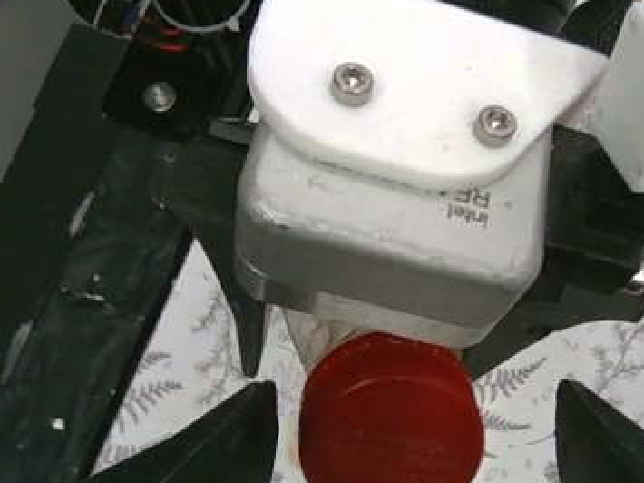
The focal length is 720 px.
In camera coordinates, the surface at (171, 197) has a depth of 15.3 cm.
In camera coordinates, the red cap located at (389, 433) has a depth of 13.9 cm.
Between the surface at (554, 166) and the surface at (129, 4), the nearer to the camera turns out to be the surface at (554, 166).
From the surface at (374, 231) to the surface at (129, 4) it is 47.0 cm.
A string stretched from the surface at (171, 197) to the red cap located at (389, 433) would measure 6.5 cm.
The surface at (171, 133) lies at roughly 48.3 cm from the camera.
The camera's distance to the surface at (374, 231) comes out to 9.1 cm.
